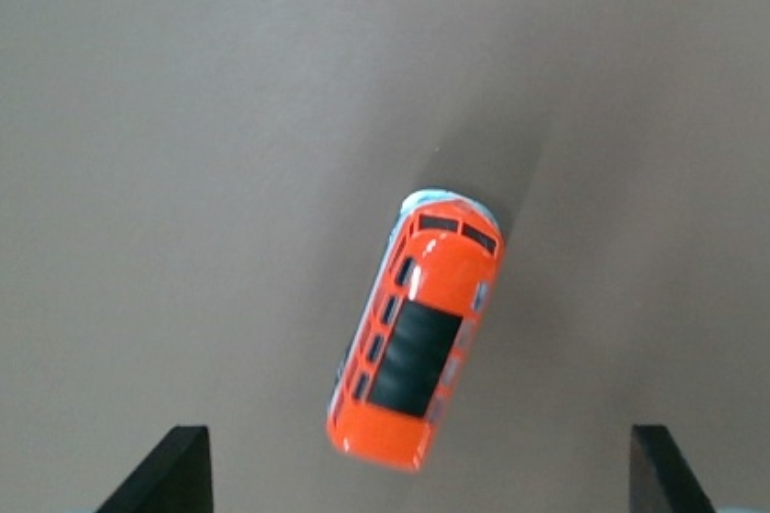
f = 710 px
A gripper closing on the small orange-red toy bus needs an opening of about 5.0 cm.
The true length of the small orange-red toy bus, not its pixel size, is 12.5 cm.
